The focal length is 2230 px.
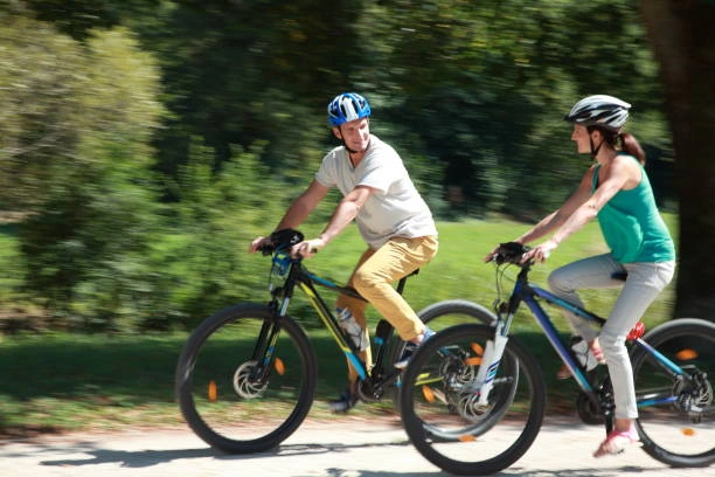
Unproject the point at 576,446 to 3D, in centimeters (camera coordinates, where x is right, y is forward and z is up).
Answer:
(120, 1227, -114)

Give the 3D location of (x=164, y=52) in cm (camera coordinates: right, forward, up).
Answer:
(-313, 3619, 302)

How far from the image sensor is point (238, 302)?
2239 cm

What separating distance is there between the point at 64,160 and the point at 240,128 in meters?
15.8

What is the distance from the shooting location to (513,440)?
1152 centimetres

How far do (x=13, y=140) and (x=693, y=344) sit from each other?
11.3 m

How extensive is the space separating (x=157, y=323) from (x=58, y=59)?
2.81 metres

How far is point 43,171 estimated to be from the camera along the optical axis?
72.0ft

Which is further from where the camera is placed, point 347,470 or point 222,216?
point 222,216

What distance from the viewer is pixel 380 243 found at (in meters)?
12.5

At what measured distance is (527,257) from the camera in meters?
10.9

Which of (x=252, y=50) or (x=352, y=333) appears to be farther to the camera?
(x=252, y=50)

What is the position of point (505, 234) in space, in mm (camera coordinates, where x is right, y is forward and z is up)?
(2739, 41375, 76)

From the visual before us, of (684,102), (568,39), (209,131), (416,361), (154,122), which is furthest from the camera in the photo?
(209,131)

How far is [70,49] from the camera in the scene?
22562 millimetres

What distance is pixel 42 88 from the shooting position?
22.0m

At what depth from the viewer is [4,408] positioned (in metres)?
13.0

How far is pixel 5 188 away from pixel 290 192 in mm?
5036

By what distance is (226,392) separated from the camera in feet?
40.5

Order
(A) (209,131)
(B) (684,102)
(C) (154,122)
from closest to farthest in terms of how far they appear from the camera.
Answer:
1. (B) (684,102)
2. (C) (154,122)
3. (A) (209,131)

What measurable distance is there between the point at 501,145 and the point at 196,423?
1418 inches

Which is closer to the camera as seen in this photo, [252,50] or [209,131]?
[252,50]

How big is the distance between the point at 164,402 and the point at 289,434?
1926mm
